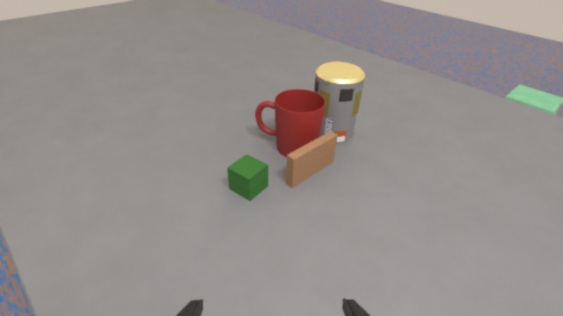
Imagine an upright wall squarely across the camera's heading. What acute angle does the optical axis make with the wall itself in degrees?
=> 52
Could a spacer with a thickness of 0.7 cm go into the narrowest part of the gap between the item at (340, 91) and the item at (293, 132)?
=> nope
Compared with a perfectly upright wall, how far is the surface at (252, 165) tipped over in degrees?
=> 90
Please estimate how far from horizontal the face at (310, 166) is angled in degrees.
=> 90
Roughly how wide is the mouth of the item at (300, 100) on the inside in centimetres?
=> 7.1
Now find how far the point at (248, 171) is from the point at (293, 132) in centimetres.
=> 9.4
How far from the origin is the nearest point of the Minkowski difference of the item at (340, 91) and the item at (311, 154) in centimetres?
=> 4.1
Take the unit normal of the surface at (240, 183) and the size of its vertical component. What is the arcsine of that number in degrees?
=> 0
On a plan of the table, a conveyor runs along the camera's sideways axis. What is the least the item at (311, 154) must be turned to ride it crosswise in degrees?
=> 46
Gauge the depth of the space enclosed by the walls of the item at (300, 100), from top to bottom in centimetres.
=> 8.1
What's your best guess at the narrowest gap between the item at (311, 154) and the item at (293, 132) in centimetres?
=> 1.6
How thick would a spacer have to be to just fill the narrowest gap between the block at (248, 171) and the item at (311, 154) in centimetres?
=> 2.4
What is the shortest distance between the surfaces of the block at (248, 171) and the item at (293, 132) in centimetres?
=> 6.5
